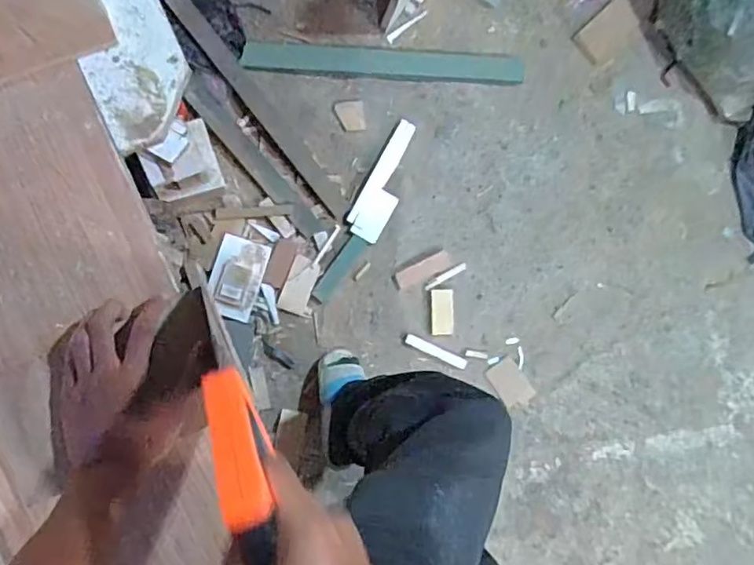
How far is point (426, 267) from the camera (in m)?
1.318
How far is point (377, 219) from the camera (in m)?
1.301
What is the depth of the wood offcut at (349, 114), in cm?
129.3
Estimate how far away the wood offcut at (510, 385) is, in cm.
135.7
